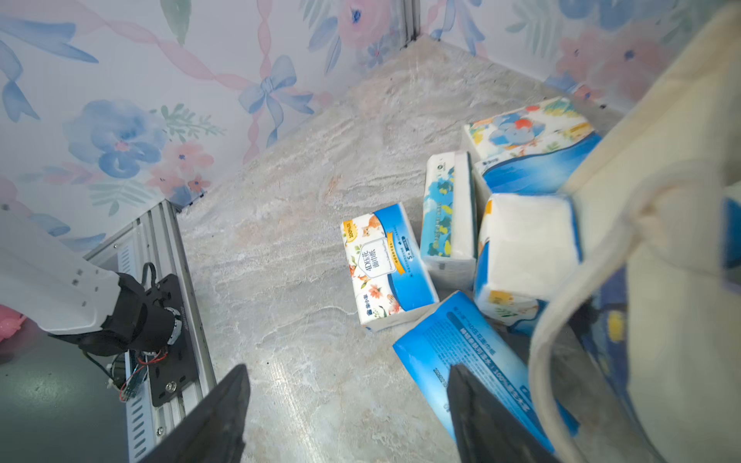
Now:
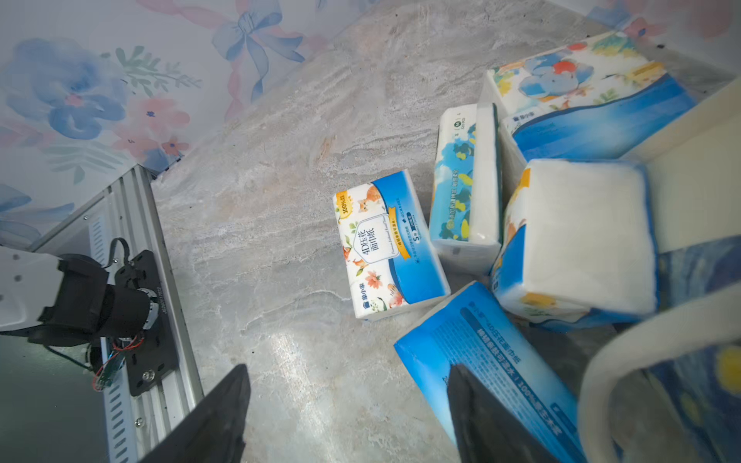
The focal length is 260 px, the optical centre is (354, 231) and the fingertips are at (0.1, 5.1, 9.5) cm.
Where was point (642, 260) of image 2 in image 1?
[570, 264]
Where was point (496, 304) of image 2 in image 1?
[475, 309]
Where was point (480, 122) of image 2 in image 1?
[457, 165]
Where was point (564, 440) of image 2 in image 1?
[531, 415]
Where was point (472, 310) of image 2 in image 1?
[456, 313]
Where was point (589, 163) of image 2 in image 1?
[533, 196]
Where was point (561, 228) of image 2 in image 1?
[514, 242]
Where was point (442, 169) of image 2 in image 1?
[429, 202]
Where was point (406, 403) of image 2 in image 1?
[405, 404]
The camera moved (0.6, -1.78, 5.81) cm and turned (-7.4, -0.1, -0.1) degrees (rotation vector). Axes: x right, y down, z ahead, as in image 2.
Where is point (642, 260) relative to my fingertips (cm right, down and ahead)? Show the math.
Match in image 1: (570, 264)
Lens distortion: small
With the camera's turn undone = (570, 264) rotated by (7.4, 0.1, 0.1) degrees = (569, 231)
Disparity in x = 569 - 642 = -73 px
Pixels from centre = 569 - 354 = 215 px
Depth = (focal length · move right - pixels from centre · move ahead) / disparity = (260 · 0.6 - 215 · 5.81) / (-73) = (156 - 1249.15) / (-73) = -1093.15 / (-73) = 15.0 cm
Right of the camera = (x - centre x) · depth / focal length = (642 - 354) · 15.0 / 260 = 16.6 cm
Down from the camera = (y - centre y) · depth / focal length = (260 - 231) · 15.0 / 260 = 1.7 cm
From the fingertips = (right, down, depth) - fingertips = (16.6, 1.7, 15.0) - (0.1, 5.1, 9.5) = (16.5, -3.4, 5.5) cm
Between the fingers? no
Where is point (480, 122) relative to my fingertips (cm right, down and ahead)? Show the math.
Match in image 1: (457, 165)
Lens distortion: small
With the camera's turn undone = (457, 165) rotated by (7.4, 0.1, 0.1) degrees = (462, 128)
Disparity in x = 462 - 480 = -18 px
Pixels from centre = 462 - 354 = 108 px
Depth = (focal length · move right - pixels from centre · move ahead) / disparity = (260 · 0.6 - 108 · 5.81) / (-18) = (156 - 627.48) / (-18) = -471.48 / (-18) = 26.2 cm
Right of the camera ≈ 12.8 cm
Down from the camera ≈ -10.3 cm
From the fingertips = (right, down, depth) - fingertips = (12.8, -10.3, 26.2) - (0.1, 5.1, 9.5) = (12.7, -15.4, 16.7) cm
Between the fingers? no
